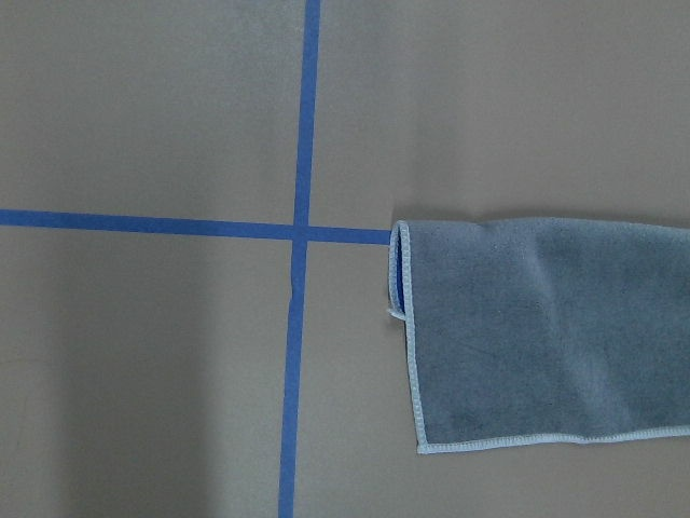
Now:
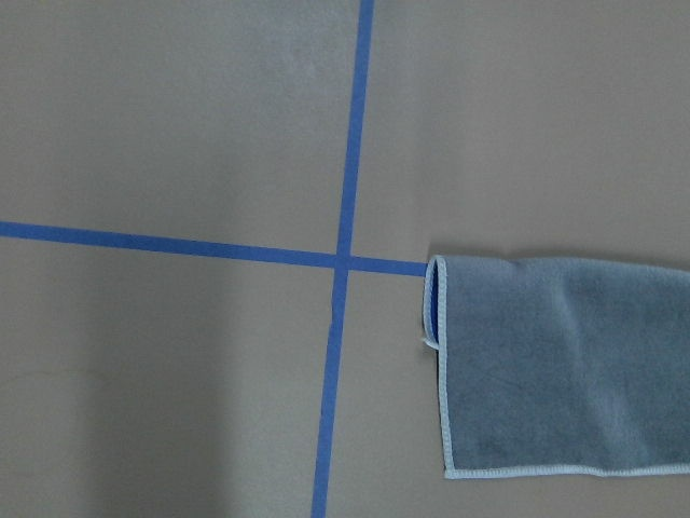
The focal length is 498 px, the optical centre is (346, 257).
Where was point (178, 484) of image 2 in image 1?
[137, 472]
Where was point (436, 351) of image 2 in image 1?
[403, 322]
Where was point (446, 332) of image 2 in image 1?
[413, 302]
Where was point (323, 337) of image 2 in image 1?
[284, 312]
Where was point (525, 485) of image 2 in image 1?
[503, 456]
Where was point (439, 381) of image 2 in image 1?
[408, 353]
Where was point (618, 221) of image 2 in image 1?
[592, 177]
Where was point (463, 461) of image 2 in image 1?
[436, 435]
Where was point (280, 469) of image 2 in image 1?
[245, 452]
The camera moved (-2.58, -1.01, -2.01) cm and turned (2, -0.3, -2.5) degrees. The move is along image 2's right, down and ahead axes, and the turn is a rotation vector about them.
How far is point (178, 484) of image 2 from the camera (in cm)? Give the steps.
In image 1: (137, 472)
Lens distortion: small
With the camera's turn undone = (137, 472) rotated by (-2, 0.3, 2.5) degrees = (127, 483)
Shift in x = 127 - 178 = -51 px
Pixels from centre = 127 - 346 = -219 px
Depth = (focal length * move right - pixels from centre * move ahead) / shift = (498 * (-2.58) - (-219) * (-2.01)) / (-51) = (-1284.84 - 440.19) / (-51) = -1725.03 / (-51) = 33.8 cm
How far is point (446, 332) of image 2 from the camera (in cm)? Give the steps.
In image 1: (413, 302)
Lens distortion: small
With the camera's turn undone = (413, 302) rotated by (-2, 0.3, 2.5) degrees = (414, 323)
Shift in x = 414 - 446 = -32 px
Pixels from centre = 414 - 346 = 68 px
Depth = (focal length * move right - pixels from centre * move ahead) / shift = (498 * (-2.58) - 68 * (-2.01)) / (-32) = (-1284.84 - (-136.68)) / (-32) = -1148.16 / (-32) = 35.9 cm
